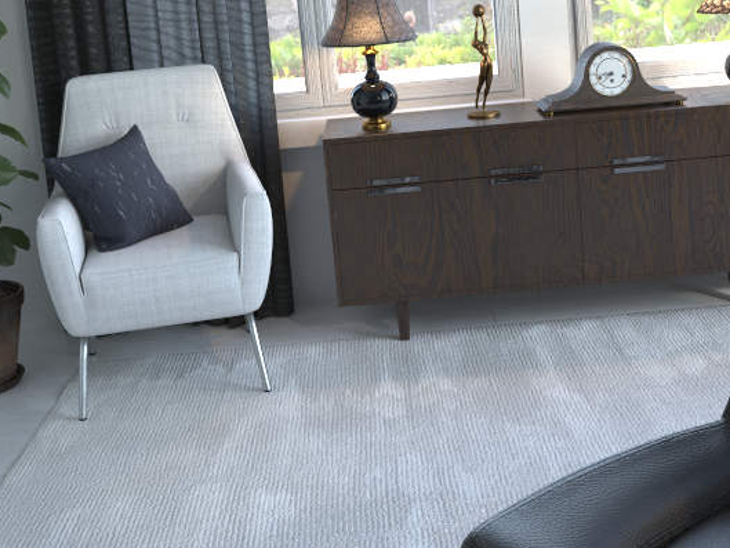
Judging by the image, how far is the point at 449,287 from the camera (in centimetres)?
347

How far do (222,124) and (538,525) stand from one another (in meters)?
2.28

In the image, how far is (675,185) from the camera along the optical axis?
3.39 metres

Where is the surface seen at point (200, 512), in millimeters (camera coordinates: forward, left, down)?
(2621, 339, 490)

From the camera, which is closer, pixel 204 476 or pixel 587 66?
pixel 204 476

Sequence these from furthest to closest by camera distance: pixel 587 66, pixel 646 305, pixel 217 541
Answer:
pixel 646 305
pixel 587 66
pixel 217 541

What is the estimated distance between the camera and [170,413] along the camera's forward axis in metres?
3.18

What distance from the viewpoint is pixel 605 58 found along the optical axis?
3.38 m

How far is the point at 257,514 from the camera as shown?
102 inches

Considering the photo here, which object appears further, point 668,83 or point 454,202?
point 668,83

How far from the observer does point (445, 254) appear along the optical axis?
11.3ft

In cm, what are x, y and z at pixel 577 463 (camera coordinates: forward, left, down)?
(266, -46, 40)

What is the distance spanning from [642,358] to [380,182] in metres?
0.85

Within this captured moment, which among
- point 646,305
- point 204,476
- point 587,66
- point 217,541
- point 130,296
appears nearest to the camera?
point 217,541

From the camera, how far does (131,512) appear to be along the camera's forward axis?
8.71 ft

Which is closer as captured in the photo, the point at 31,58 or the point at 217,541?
the point at 217,541

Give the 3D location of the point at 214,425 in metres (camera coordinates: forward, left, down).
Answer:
(3.07, 0.37, 0.37)

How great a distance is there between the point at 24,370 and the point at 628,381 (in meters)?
1.68

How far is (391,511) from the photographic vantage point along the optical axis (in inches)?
99.4

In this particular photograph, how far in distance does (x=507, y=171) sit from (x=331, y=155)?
488 millimetres

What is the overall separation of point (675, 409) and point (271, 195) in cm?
145

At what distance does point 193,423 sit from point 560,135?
4.08 ft

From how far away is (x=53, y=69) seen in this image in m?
3.69
